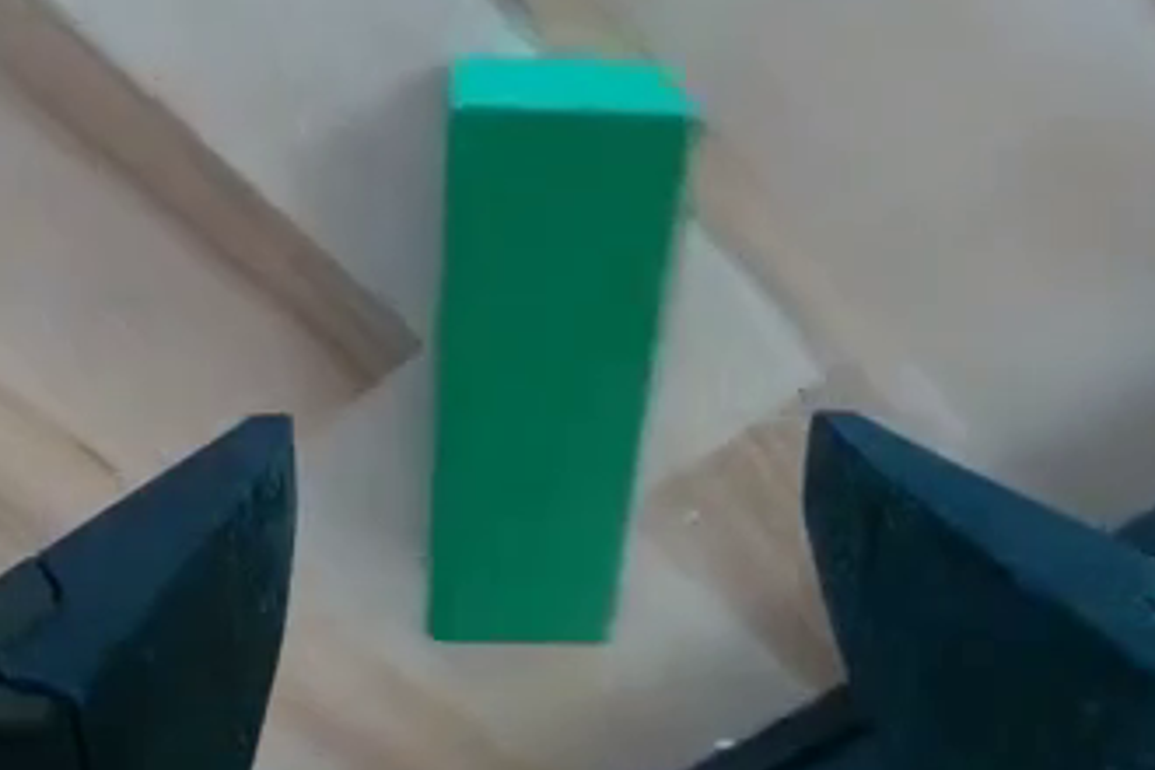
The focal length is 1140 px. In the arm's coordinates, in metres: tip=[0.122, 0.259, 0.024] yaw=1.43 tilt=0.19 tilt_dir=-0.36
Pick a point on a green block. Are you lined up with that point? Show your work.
Green block: at (568, 127)
Where the gripper would land: (559, 309)
Error right in the picture ≈ 0.000 m
Error up in the picture ≈ 0.023 m
Picture right, in the arm's axes = (cos(yaw), sin(yaw)) = (cos(1.43), sin(1.43)) = (0.140, 0.990)
Picture up, in the arm's axes = (-sin(yaw), cos(yaw)) = (-0.990, 0.140)
Move = error right · picture right + error up · picture up = 0.000 · (0.140, 0.990) + 0.023 · (-0.990, 0.140) = (-0.023, 0.003) m
Goal = tip + move = (0.122, 0.259) + (-0.023, 0.003) = (0.099, 0.262) m
Length of the move = √((-0.023)² + 0.003²) = 0.023 m
Lined up (within 0.02 m)? 0.023 ≥ 0.02, so no
